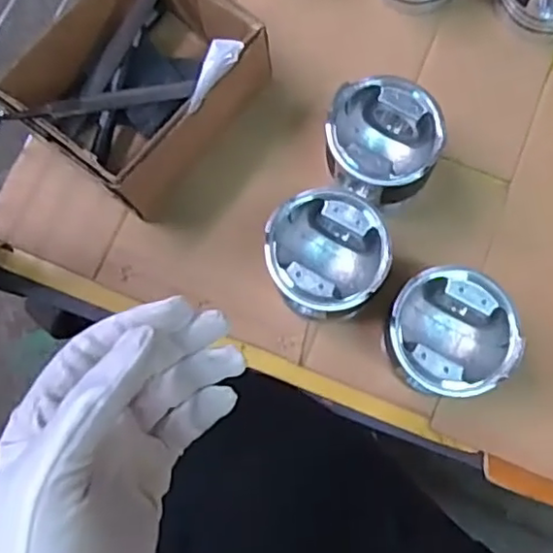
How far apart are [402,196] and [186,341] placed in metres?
0.28

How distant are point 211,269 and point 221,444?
0.17 meters

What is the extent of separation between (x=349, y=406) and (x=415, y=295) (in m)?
0.12

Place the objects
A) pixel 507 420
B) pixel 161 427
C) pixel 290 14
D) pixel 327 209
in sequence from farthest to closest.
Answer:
pixel 290 14 > pixel 507 420 > pixel 327 209 > pixel 161 427

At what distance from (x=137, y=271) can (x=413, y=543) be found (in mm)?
332

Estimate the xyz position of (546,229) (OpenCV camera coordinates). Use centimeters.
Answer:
(25.9, -4.5, 57.3)

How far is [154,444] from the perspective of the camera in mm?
310

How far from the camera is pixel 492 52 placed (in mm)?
607

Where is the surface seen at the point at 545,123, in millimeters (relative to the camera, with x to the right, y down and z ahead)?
(269, -152, 590)

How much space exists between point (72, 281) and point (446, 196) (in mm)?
363

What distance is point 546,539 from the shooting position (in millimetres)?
684

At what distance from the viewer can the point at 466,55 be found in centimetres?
61.0

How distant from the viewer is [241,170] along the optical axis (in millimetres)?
593

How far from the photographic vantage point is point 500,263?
0.56m

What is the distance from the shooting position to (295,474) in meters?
0.54

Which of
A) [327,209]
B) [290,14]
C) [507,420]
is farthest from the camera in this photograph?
[290,14]

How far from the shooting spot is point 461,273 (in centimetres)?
47.3

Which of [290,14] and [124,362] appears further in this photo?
[290,14]

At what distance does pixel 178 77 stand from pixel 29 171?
0.17m

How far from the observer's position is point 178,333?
298mm

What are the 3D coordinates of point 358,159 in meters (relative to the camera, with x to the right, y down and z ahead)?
(0.068, -0.097, 0.503)

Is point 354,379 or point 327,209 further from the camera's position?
point 354,379
